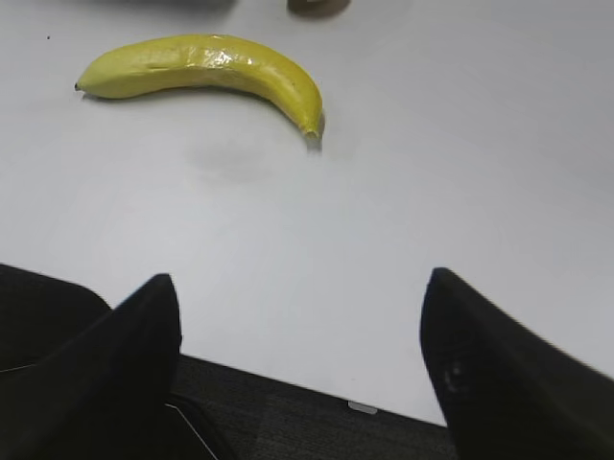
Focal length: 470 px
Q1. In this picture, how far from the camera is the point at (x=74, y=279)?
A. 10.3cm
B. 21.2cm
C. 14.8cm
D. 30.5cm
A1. D

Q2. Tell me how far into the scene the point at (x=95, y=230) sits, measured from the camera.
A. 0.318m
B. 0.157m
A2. A

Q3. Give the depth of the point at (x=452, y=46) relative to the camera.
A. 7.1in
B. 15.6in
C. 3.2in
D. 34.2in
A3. B

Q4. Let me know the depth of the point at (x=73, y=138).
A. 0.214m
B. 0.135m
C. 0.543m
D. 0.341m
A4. D

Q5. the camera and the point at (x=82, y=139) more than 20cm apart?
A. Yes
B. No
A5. A

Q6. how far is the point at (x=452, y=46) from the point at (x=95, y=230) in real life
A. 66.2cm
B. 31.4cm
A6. B

